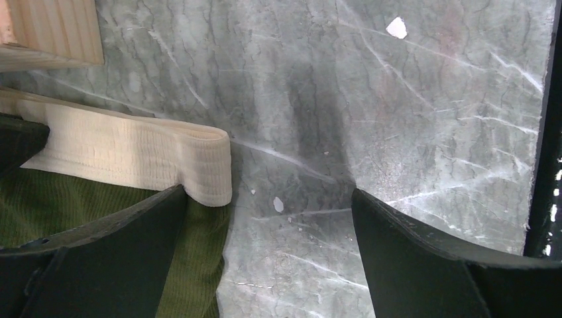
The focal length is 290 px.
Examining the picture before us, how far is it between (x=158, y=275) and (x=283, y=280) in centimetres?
7.5

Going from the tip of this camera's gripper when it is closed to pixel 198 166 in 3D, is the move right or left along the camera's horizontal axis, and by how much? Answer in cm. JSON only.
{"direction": "left", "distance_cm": 3.3}

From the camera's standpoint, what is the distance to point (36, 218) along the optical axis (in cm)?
15.2

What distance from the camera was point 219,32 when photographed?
14.1 cm

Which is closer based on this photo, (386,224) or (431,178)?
(386,224)

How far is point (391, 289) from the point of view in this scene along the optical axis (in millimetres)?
97

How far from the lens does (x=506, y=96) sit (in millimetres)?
141

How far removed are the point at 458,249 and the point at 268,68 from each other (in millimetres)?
111

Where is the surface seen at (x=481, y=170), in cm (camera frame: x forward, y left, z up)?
(14.8, -10.5, -0.5)

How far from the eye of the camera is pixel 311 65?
14.2 centimetres

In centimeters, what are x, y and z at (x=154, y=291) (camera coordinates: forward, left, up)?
(11.2, 5.0, -5.2)

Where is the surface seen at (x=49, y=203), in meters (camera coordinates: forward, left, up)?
(0.154, 0.126, -0.023)

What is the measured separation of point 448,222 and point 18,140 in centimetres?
21.9

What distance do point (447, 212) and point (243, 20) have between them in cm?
14.6

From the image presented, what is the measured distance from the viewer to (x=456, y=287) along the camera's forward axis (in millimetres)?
61

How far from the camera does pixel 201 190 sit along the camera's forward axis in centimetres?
14.0

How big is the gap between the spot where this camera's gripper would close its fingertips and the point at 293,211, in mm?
18

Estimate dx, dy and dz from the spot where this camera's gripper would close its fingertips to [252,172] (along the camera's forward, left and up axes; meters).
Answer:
(0.004, 0.009, 0.011)

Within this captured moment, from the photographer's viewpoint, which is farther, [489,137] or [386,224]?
[489,137]

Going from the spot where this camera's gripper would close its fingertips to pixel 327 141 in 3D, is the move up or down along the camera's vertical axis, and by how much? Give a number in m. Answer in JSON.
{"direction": "up", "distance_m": 0.027}

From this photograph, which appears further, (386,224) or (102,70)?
(102,70)

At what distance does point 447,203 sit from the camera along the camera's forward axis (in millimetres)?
152

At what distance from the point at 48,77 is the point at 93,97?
25 millimetres

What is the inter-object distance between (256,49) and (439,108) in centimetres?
9.6

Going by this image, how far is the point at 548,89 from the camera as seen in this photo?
0.459 ft
